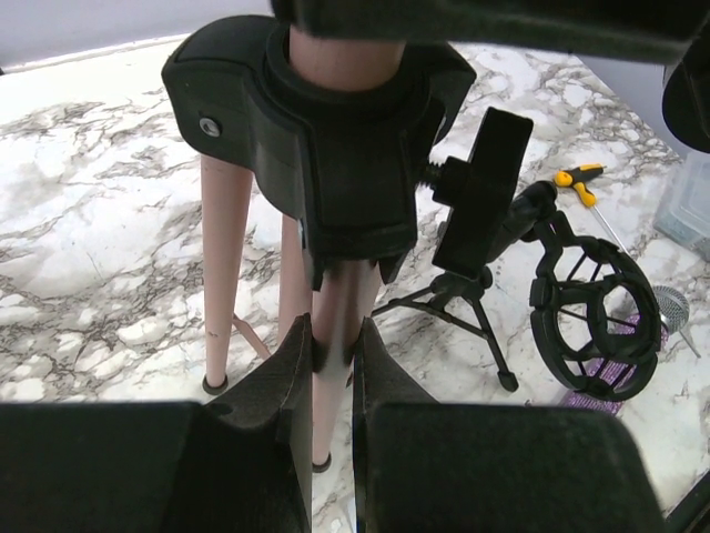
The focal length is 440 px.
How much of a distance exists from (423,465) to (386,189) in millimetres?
51

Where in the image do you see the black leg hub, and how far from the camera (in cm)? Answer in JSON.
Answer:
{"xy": [316, 133], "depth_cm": 7.4}

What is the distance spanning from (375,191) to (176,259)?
14.64 inches

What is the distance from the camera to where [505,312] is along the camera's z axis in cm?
44.5

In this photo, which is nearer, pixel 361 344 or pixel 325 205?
pixel 325 205

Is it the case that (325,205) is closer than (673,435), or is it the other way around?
(325,205)

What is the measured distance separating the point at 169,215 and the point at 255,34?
14.86 inches

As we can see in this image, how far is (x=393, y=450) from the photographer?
0.031 m

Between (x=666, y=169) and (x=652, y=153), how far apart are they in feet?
0.095

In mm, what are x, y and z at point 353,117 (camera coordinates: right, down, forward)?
(-1, -27, 77)

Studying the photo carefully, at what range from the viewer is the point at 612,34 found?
0.223 ft

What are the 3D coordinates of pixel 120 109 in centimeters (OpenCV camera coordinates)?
(-25.9, -17.7, 46.8)

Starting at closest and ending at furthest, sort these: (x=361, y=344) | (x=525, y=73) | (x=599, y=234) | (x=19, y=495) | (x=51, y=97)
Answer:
1. (x=19, y=495)
2. (x=361, y=344)
3. (x=51, y=97)
4. (x=599, y=234)
5. (x=525, y=73)

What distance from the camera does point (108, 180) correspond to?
42.6 cm

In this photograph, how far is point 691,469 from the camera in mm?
406

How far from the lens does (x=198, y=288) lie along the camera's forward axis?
39.3 centimetres

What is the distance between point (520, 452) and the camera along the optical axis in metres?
0.030

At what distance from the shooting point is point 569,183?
53.5 centimetres

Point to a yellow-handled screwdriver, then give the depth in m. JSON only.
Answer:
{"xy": [582, 183], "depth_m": 0.540}
